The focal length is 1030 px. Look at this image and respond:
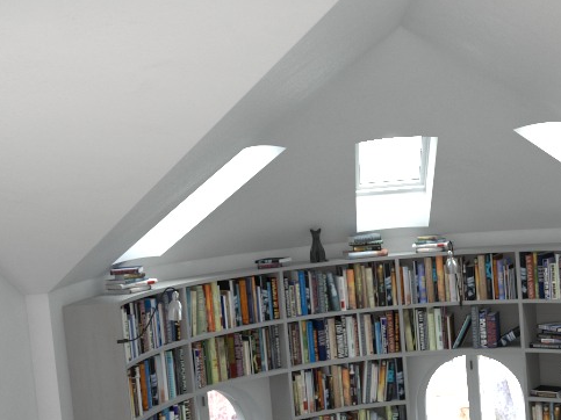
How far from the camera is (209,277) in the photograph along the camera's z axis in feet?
24.3

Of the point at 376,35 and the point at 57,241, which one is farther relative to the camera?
the point at 376,35

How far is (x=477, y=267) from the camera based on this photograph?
25.9 ft

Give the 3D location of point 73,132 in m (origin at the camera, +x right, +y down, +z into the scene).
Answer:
(-0.81, -0.30, 4.15)

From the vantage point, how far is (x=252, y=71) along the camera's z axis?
378 centimetres

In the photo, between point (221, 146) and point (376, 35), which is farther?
point (376, 35)

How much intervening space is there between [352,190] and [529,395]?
82.0 inches

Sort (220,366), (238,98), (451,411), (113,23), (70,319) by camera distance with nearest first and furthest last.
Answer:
(113,23) < (238,98) < (70,319) < (220,366) < (451,411)

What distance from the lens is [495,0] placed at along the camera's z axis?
440 cm

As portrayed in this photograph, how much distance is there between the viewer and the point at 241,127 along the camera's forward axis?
498 cm

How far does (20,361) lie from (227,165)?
6.56 ft

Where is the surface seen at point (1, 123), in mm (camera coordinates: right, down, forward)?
(-1063, -328, 4045)

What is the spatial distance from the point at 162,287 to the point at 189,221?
0.51m

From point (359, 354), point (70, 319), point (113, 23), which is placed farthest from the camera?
point (359, 354)

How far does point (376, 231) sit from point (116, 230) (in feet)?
10.6

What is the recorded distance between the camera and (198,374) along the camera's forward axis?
7.30 metres

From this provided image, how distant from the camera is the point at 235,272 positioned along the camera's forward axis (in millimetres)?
7721

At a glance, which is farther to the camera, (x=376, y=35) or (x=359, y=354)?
(x=359, y=354)

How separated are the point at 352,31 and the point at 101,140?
120cm

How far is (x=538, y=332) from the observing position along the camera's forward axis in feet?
26.1

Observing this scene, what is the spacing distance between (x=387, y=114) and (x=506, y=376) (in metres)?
26.7

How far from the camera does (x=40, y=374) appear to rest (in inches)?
238

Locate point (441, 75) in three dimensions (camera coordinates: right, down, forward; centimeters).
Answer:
(101, -84, 645)
